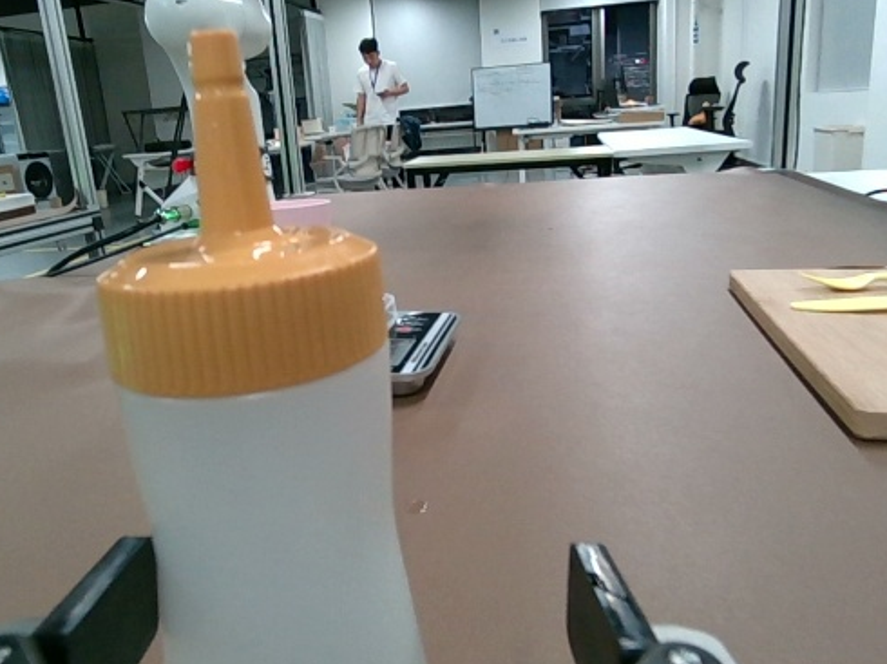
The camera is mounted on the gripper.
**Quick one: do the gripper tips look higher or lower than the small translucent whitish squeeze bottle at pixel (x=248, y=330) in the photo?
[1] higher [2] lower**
2

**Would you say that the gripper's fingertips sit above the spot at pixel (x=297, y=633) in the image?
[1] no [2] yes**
2

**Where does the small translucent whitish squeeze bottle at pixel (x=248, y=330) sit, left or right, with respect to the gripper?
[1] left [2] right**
1

